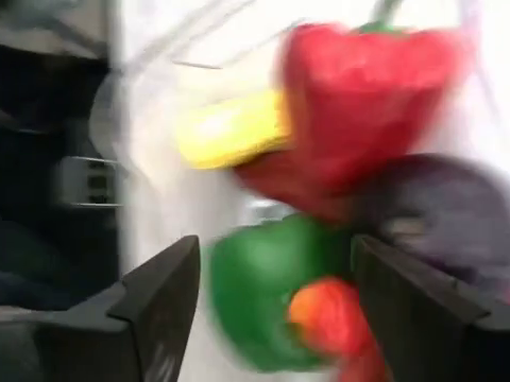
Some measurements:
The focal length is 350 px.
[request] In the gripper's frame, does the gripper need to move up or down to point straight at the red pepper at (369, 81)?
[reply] up
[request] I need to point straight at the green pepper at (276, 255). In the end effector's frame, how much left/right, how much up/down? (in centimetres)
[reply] 0.5 cm to the right, 2.5 cm down
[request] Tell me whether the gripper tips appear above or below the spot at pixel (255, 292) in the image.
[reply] above
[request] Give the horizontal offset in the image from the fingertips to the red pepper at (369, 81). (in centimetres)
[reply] 3.4 cm to the right
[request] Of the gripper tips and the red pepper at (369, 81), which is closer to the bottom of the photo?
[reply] the gripper tips
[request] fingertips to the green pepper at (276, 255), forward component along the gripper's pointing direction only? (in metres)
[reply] 0.042 m
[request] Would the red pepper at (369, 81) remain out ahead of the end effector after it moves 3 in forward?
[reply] no
